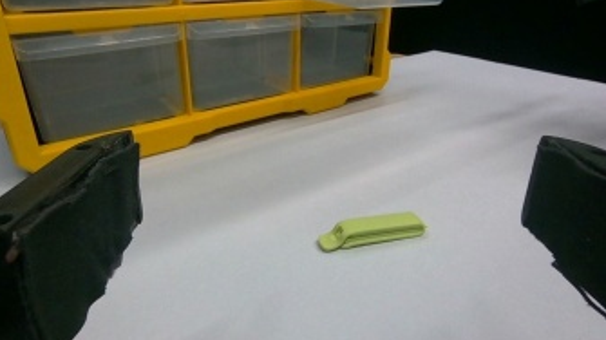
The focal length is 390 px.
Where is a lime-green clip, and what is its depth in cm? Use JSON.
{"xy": [386, 228], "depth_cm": 22.8}
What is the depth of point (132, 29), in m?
0.30
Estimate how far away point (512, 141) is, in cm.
36.9
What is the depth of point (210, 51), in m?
0.35
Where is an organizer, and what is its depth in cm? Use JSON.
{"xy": [165, 28], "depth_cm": 31.1}
